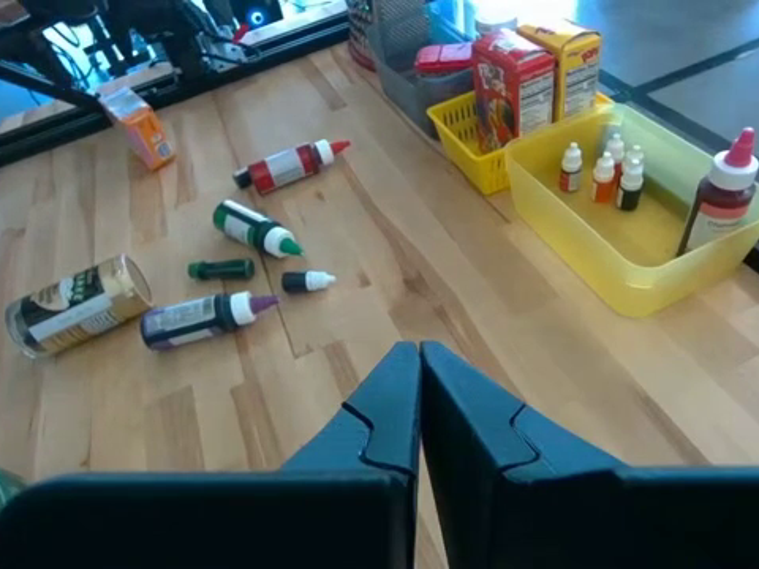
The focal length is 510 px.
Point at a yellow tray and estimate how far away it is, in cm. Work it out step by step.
Position in the image: (625, 234)
Endpoints: (563, 122), (720, 278)
Apparent size = √((720 - 563)² + (278 - 122)²) = 221 px
Real size ≈ 18.9 cm
Distance from the camera = focal length · real size / apparent size = 510 · 18.9 / 221 = 43.6 cm
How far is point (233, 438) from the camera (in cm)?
38.7
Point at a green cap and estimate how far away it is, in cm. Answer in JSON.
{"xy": [239, 267], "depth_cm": 49.2}
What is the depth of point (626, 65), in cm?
221.9
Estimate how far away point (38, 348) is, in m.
0.452
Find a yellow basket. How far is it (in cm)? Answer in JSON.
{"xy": [453, 116], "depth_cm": 54.3}
